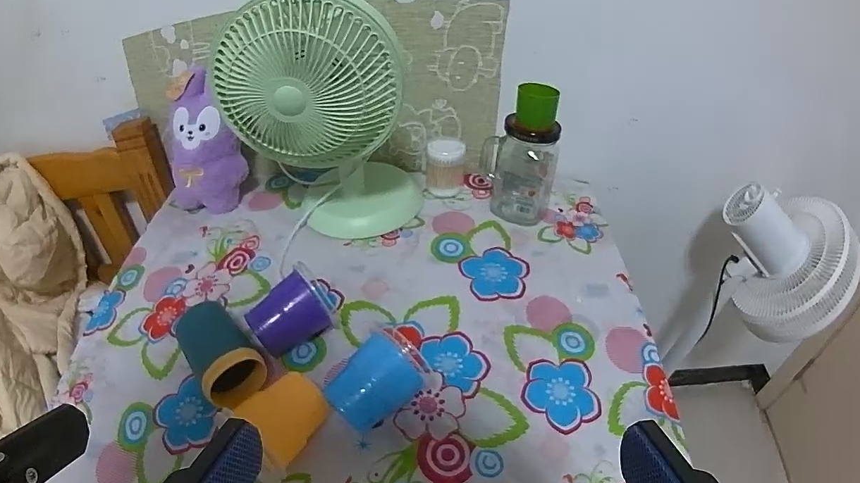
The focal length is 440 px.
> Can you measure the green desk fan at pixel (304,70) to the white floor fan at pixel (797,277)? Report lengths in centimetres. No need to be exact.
approximately 77 centimeters
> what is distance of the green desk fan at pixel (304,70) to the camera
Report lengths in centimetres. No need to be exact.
approximately 36 centimeters
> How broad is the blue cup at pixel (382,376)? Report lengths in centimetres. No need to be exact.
approximately 8 centimeters
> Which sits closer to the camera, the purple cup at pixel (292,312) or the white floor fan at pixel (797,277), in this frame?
the purple cup
